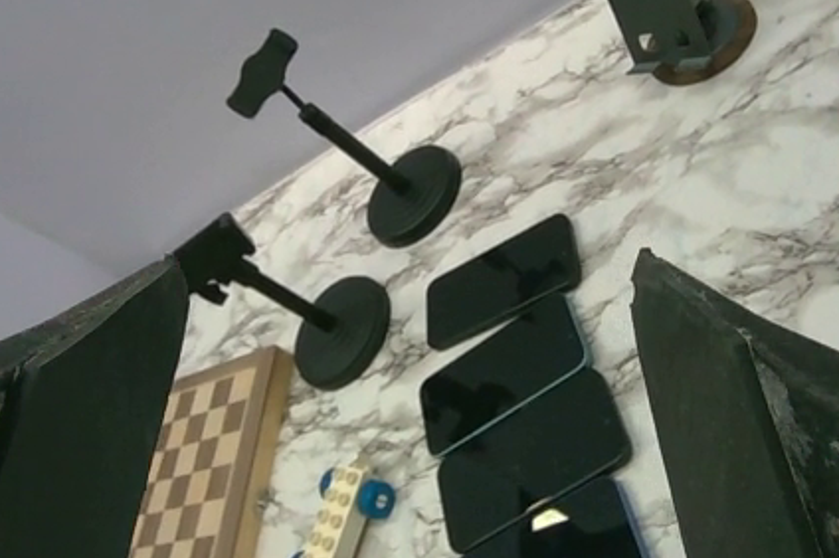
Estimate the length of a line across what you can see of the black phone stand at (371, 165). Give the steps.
Physical span ≈ 22.7 cm
Opposite edges: (242, 71), (444, 218)
Span in the image = sqrt((444 - 242)^2 + (218 - 71)^2) = 250 px
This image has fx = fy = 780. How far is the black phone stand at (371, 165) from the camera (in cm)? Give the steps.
Depth = focal length * physical span / span in the image = 780 * 22.7 / 250 = 70.8 cm
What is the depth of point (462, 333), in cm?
62.6
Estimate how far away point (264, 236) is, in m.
0.939
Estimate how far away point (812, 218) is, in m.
0.491
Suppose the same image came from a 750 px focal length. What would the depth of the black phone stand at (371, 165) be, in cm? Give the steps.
Depth = focal length * physical span / span in the image = 750 * 22.7 / 250 = 68.1 cm
